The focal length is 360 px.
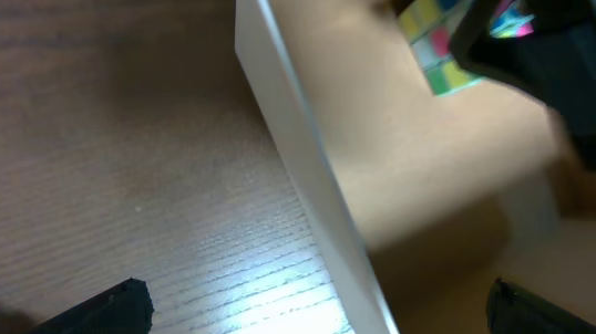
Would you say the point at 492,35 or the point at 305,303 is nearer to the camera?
the point at 492,35

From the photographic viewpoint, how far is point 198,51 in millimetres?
201

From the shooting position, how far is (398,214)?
0.224m

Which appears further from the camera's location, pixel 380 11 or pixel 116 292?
pixel 380 11

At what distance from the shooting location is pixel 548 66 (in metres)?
0.097

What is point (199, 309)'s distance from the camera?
0.667ft

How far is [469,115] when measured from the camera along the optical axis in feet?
0.762

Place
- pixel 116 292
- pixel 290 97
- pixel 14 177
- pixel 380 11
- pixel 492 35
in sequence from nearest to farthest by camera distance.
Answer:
pixel 116 292
pixel 290 97
pixel 492 35
pixel 14 177
pixel 380 11

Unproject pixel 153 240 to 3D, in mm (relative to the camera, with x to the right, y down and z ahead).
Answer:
(-78, 40, 198)

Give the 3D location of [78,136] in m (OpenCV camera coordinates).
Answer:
(-0.114, -0.016, 0.191)

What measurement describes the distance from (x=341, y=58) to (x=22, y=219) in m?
0.192

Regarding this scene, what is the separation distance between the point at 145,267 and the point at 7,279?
0.213 feet

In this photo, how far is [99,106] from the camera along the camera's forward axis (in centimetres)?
19.3

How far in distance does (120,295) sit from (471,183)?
21.7 centimetres

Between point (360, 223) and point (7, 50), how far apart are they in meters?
0.208

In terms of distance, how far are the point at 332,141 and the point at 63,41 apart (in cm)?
15.1

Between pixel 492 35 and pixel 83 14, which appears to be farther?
pixel 83 14

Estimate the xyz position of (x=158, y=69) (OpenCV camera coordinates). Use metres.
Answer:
(-0.075, -0.053, 0.198)

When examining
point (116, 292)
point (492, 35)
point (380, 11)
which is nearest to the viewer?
point (116, 292)

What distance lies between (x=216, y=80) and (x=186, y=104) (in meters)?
0.021

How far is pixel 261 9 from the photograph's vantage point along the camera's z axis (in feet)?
0.353

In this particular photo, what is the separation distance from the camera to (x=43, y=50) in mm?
188

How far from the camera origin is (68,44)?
190mm
